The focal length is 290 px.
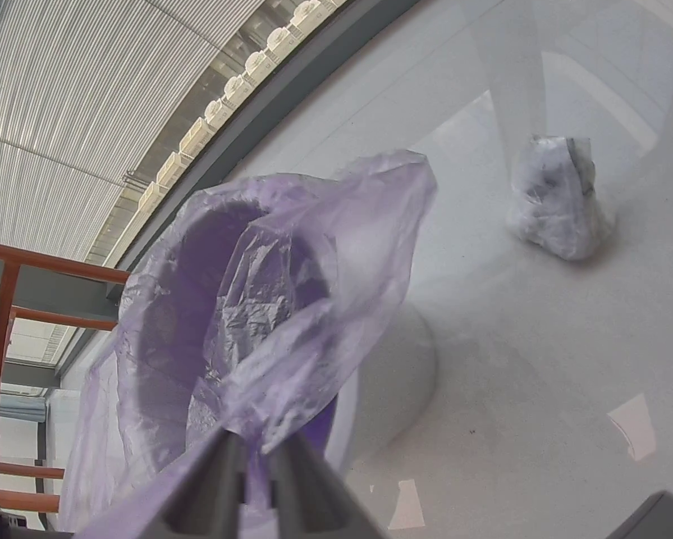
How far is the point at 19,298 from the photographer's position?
22.99 inches

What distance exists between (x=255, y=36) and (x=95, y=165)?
50.0cm

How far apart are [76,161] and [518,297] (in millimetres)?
903

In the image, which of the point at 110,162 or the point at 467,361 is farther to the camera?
the point at 110,162

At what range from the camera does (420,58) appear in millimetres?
416

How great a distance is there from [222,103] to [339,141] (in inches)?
12.69

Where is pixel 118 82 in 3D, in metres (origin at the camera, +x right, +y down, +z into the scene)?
(-0.427, -0.400, 0.427)

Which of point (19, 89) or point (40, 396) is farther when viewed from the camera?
point (40, 396)

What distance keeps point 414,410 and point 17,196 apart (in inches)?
40.73

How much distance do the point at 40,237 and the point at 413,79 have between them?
1.10 meters

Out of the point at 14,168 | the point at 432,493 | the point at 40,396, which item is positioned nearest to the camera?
the point at 432,493

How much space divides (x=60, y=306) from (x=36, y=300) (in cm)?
8.9

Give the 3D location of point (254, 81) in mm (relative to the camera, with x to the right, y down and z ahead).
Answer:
(-161, -418, 557)

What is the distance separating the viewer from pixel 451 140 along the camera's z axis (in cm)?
36.4

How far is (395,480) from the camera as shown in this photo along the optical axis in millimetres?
295

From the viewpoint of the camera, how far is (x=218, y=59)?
0.49 metres

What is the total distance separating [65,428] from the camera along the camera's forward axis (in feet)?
3.88

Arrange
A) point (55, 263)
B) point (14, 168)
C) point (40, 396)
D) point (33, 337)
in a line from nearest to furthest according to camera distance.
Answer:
point (55, 263) < point (14, 168) < point (33, 337) < point (40, 396)

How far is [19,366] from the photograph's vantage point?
118.4cm

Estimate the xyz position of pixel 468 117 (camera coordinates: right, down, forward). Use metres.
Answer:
(0.182, -0.195, 0.357)

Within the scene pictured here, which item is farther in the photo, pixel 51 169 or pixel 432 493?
pixel 51 169

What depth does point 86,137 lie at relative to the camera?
481mm

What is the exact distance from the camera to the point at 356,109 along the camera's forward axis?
0.47 metres
